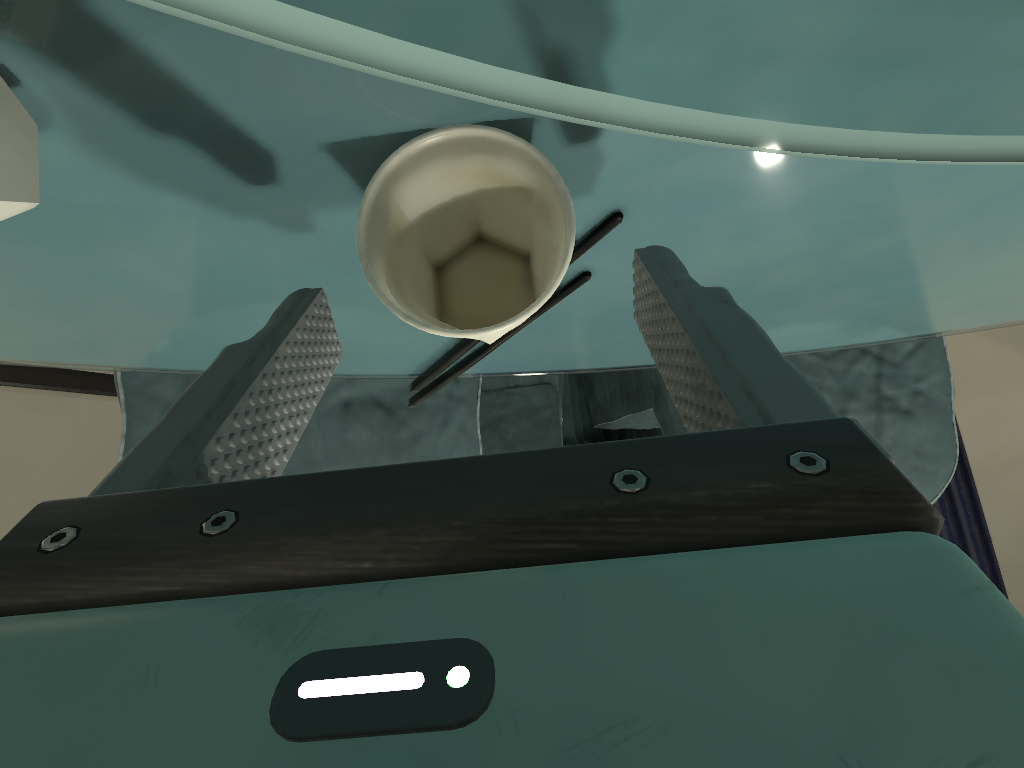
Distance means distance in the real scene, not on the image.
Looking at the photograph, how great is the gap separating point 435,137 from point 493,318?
81 millimetres

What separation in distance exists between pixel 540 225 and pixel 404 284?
0.054m

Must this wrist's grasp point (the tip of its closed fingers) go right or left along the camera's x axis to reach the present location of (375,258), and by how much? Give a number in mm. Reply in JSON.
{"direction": "left", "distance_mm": 34}

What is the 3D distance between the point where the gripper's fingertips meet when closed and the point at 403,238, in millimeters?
49

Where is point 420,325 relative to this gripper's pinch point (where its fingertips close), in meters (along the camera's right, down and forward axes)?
(-0.018, 0.008, -0.008)

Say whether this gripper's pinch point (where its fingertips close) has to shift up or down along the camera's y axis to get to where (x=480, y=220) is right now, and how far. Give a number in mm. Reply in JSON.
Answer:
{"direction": "up", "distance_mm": 41}

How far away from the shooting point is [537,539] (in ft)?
0.207

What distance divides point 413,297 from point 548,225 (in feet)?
0.183

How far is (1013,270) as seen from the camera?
0.350m

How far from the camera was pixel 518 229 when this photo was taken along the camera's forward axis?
0.230 metres

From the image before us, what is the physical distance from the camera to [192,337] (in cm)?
33.2

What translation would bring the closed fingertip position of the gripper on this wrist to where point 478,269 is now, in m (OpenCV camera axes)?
(-0.005, -0.023, 0.064)

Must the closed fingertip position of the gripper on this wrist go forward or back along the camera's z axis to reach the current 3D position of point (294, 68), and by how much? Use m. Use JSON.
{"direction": "back", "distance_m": 0.028}

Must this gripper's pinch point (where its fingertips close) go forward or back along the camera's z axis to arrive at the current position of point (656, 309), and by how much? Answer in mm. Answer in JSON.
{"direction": "back", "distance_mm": 34}

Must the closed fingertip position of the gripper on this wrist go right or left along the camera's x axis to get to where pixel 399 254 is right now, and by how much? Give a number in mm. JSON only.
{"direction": "left", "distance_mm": 31}

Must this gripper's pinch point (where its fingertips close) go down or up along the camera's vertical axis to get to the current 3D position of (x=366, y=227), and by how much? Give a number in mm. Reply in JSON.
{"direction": "up", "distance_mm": 24}

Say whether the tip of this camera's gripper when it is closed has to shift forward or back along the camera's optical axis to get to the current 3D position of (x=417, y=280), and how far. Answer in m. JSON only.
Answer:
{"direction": "forward", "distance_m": 0.042}

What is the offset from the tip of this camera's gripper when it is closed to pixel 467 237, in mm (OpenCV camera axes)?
(-9, -36, 60)

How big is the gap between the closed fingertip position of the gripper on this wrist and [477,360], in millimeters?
220

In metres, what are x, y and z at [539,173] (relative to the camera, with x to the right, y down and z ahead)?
(0.009, -0.067, 0.187)
